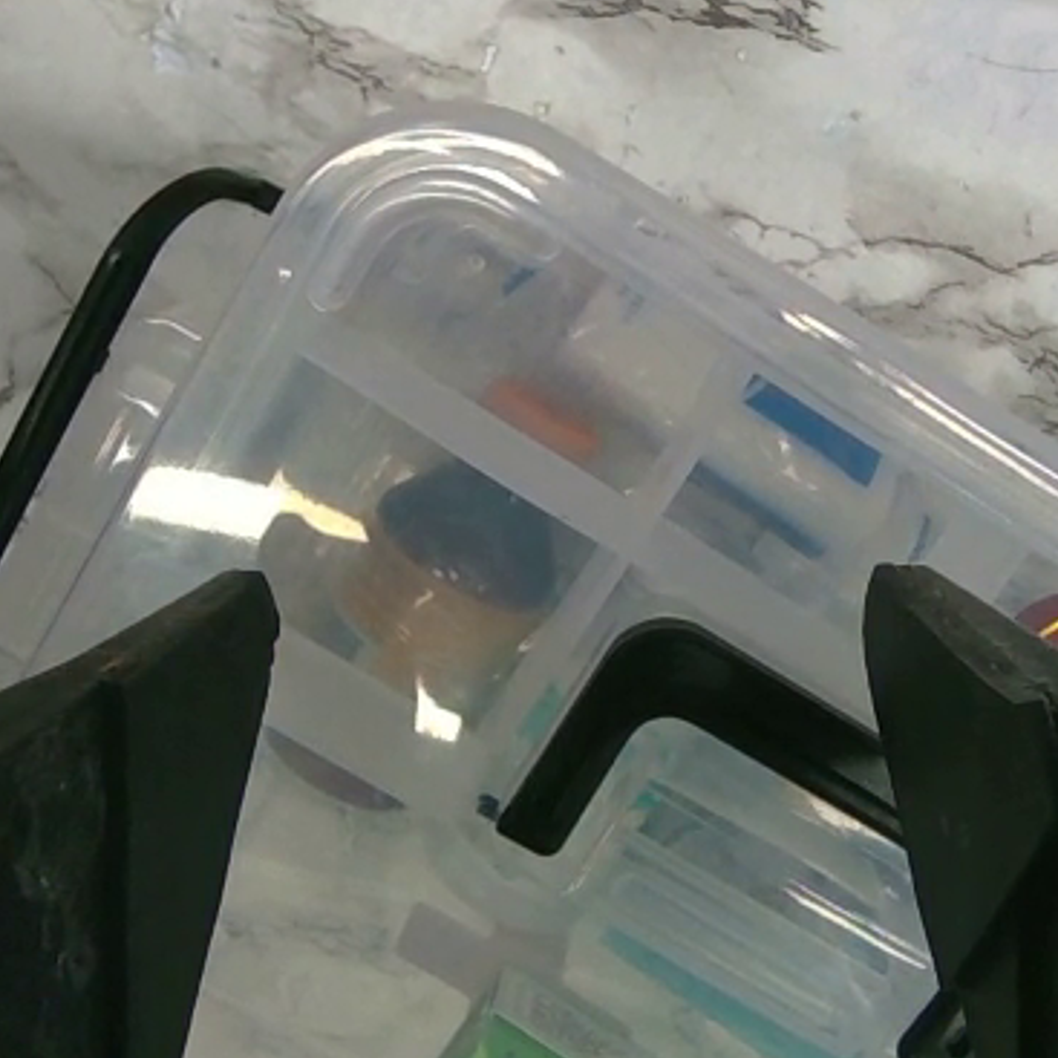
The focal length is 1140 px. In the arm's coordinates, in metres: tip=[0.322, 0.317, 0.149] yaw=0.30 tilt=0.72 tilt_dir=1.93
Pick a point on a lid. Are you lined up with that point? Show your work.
Lid: at (503, 413)
Spot straight below the gripper: (570, 579)
Offset right in the picture ≈ -0.009 m
Offset up in the picture ≈ 0.023 m
Picture right, in the arm's axes = (cos(yaw), sin(yaw)) = (cos(0.30), sin(0.30)) = (0.955, 0.296)
Picture up, in the arm's axes = (-sin(yaw), cos(yaw)) = (-0.296, 0.955)
Move = offset right · picture right + offset up · picture up = -0.009 · (0.955, 0.296) + 0.023 · (-0.296, 0.955) = (-0.015, 0.019) m
Target = tip + move = (0.322, 0.317) + (-0.015, 0.019) = (0.307, 0.336) m
Length of the move = √((-0.015)² + 0.019²) = 0.024 m
Lined up (within 0.02 m)? 0.024 ≥ 0.02, so no
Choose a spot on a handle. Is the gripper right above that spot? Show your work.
Handle: at (667, 667)
Spot straight below the gripper: (570, 579)
Offset right in the picture ≈ 0.013 m
Offset up in the picture ≈ -0.012 m
Picture right, in the arm's axes = (cos(yaw), sin(yaw)) = (cos(0.30), sin(0.30)) = (0.955, 0.296)
Picture up, in the arm's axes = (-sin(yaw), cos(yaw)) = (-0.296, 0.955)
Move = offset right · picture right + offset up · picture up = 0.013 · (0.955, 0.296) + (-0.012) · (-0.296, 0.955) = (0.016, -0.008) m
Target = tip + move = (0.322, 0.317) + (0.016, -0.008) = (0.338, 0.309) m
Length of the move = √(0.016² + (-0.008)²) = 0.018 m
Lined up (within 0.02 m)? 0.018 < 0.02, so yes
